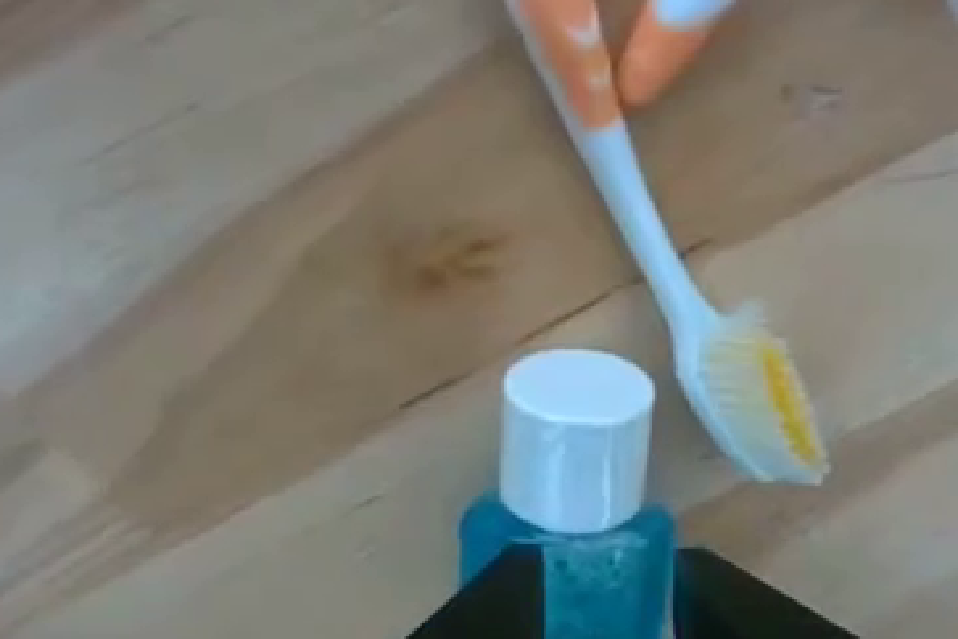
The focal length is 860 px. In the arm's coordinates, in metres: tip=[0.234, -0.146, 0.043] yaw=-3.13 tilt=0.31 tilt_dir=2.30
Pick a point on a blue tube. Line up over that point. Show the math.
Blue tube: at (574, 582)
Where the gripper would land: (583, 511)
Error right in the picture ≈ -0.002 m
Error up in the picture ≈ -0.009 m
Picture right, in the arm's axes = (cos(yaw), sin(yaw)) = (cos(-3.13), sin(-3.13)) = (-1.000, -0.012)
Picture up, in the arm's axes = (-sin(yaw), cos(yaw)) = (0.012, -1.000)
Move = error right × picture right + error up × picture up = -0.002 × (-1.000, -0.012) + (-0.009) × (0.012, -1.000) = (0.002, 0.009) m
Goal = tip + move = (0.234, -0.146) + (0.002, 0.009) = (0.236, -0.137) m
Distance to move = √(0.002² + 0.009²) = 0.009 m
Lined up before the move (within 0.02 m)? 0.009 < 0.02, so yes
